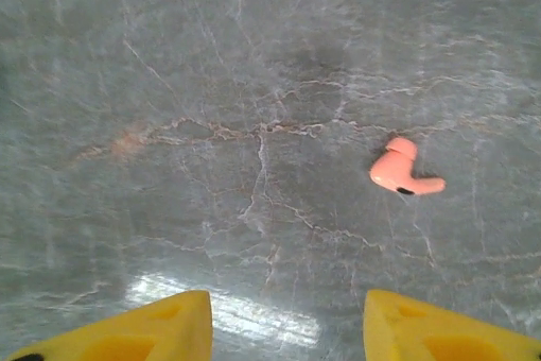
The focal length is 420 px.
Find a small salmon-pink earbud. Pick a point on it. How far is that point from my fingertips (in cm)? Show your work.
Where the fingertips would meet: pixel (288, 309), depth ≈ 9.3 cm
Small salmon-pink earbud: pixel (391, 172), depth ≈ 17.1 cm
Ahead = object depth - fingertip depth = 17.1 - 9.3 = 7.8 cm
Right of the fingertips ≈ 4.3 cm
Down from the fingertips ≈ -2.7 cm
Distance = √(ahead² + right² + down²) = √(7.8² + 4.3² + (-2.7)²) = 9.3 cm
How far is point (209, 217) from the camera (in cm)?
19.1
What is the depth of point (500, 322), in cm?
19.2
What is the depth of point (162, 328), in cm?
7.2
